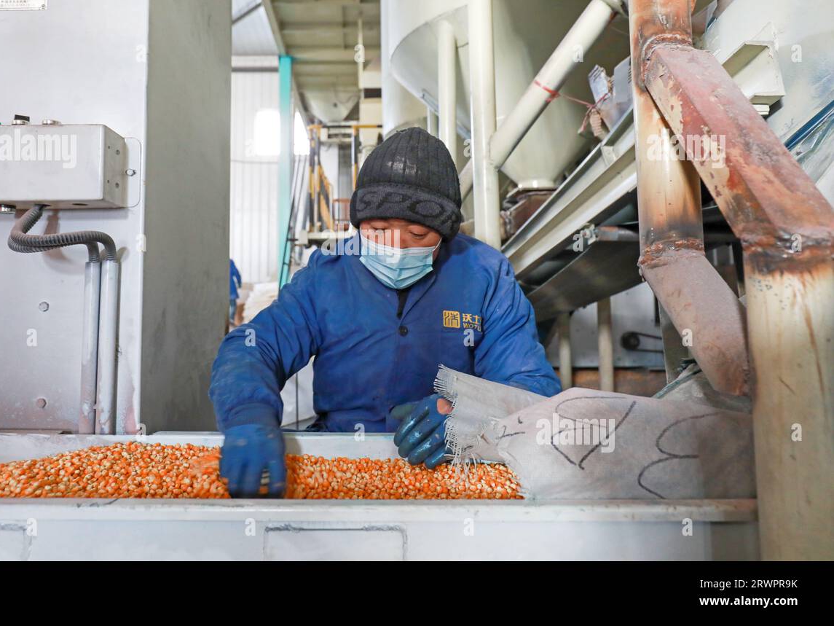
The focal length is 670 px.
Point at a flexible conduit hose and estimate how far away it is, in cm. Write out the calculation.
Position in the image: (57, 240)
Endpoints: (12, 231), (116, 248)
Size in pixels = √((116 − 12)² + (248 − 231)²) = 105 px
True size ≈ 24.0 cm
Depth = focal length × true size ÷ size in pixels = 670 × 24.0 ÷ 105 = 153.1 cm
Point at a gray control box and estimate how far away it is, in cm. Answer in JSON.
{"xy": [18, 166], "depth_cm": 153.5}
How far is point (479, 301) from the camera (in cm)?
175.6
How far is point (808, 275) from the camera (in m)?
0.907
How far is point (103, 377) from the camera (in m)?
1.634
